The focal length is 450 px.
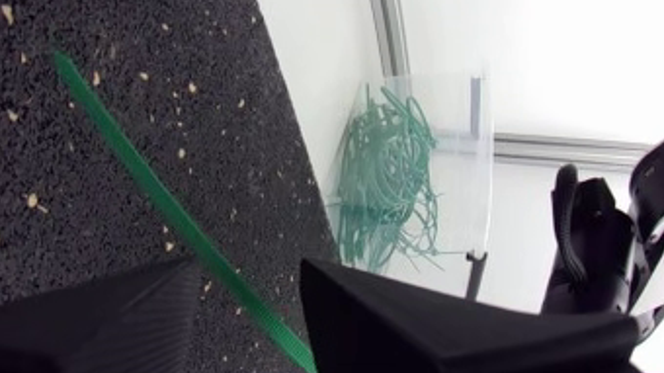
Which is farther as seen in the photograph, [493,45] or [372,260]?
[493,45]

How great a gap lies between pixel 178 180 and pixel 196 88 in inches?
2.01

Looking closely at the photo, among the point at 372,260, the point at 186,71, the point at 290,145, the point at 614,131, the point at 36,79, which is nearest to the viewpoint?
the point at 36,79

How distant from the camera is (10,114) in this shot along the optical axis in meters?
0.12

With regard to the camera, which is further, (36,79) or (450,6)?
(450,6)

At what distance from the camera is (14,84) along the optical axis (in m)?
0.12

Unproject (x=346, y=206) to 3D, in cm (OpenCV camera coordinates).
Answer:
(1.6, 2.1, 47.5)

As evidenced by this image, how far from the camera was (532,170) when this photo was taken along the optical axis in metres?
0.80

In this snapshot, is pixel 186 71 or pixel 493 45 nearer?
pixel 186 71

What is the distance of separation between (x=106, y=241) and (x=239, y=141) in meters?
0.12

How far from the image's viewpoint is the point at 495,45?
0.67m

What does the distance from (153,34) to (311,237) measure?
0.28 m

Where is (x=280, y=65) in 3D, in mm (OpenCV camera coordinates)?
(-41, -99, 351)

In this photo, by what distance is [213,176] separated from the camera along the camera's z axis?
256 millimetres

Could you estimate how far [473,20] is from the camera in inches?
25.50

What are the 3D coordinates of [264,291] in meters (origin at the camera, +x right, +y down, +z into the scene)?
(-0.051, 0.084, 0.341)

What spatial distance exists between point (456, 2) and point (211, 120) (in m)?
0.53

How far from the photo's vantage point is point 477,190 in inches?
16.15

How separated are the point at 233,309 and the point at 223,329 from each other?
1.6 cm

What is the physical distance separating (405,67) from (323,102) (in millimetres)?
309

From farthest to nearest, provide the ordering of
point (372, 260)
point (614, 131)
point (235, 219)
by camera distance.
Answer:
point (614, 131) → point (372, 260) → point (235, 219)

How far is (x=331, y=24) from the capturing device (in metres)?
0.46

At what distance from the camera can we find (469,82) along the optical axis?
20.84 inches
